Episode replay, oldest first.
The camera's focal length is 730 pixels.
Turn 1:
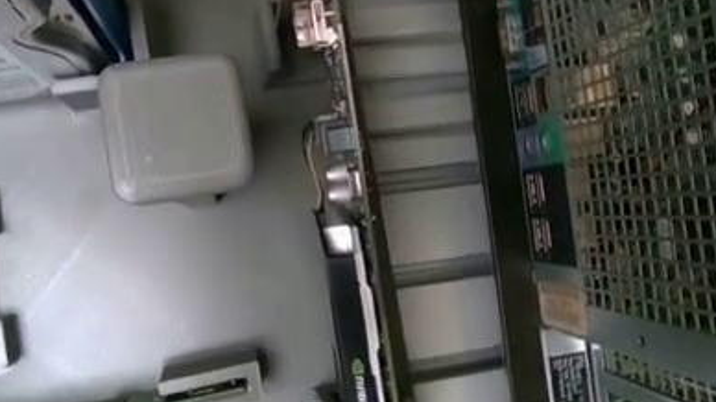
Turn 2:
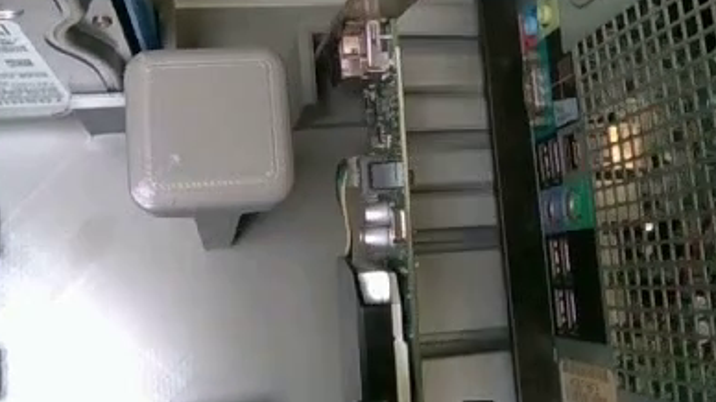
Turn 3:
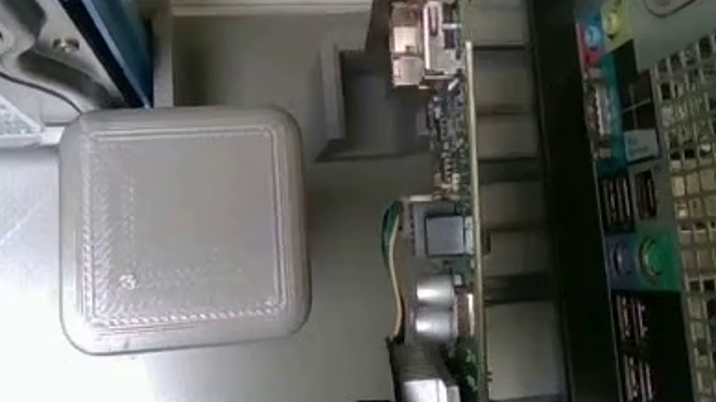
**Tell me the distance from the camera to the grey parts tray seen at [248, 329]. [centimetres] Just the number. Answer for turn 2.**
25.7

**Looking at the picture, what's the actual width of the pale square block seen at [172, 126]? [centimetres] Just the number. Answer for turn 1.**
2.8

